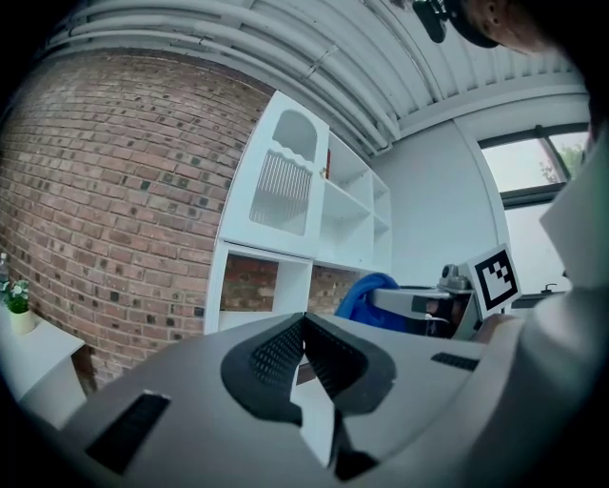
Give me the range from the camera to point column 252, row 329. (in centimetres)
8.0
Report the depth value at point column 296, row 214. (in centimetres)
45.0
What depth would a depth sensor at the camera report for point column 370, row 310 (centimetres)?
17.6
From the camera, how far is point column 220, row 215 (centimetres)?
58.9
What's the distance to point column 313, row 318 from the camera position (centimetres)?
9.8
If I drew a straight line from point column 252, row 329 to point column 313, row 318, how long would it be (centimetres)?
4.3
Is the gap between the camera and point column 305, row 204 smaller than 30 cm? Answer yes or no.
no
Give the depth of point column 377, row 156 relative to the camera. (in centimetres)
148.6
